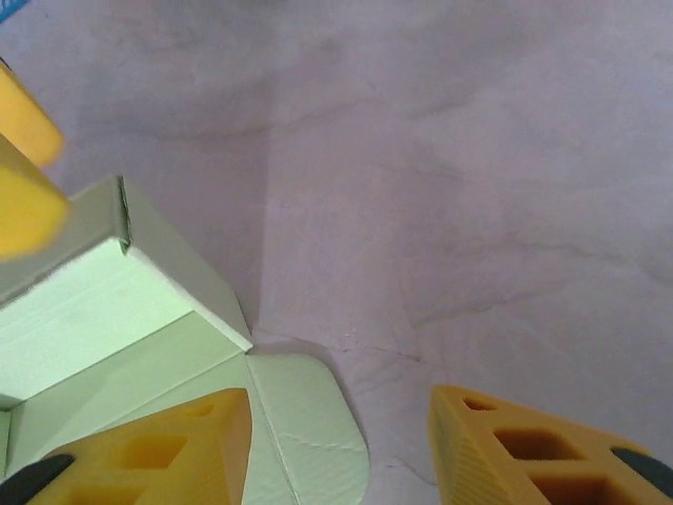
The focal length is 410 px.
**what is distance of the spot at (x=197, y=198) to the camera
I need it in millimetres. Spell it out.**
Two hundred eighty-six millimetres

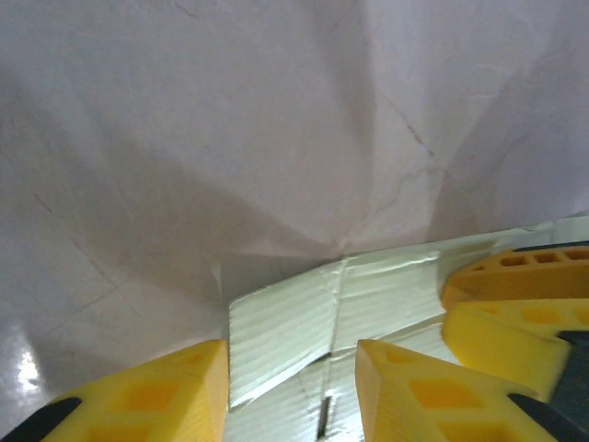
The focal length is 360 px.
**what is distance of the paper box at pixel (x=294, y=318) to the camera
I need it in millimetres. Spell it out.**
One hundred fourteen millimetres

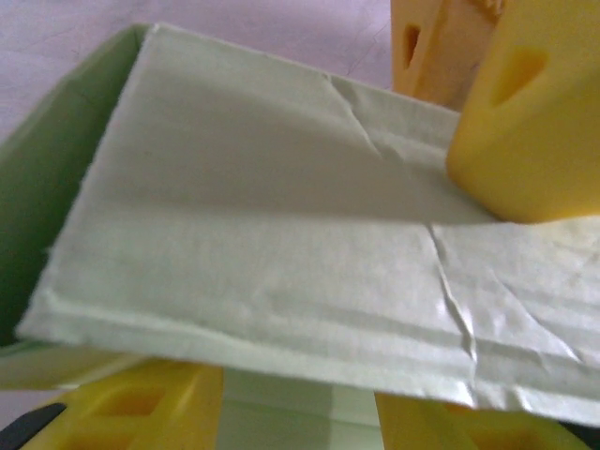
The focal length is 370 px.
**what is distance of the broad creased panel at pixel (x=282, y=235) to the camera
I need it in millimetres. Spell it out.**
Thirty-five millimetres

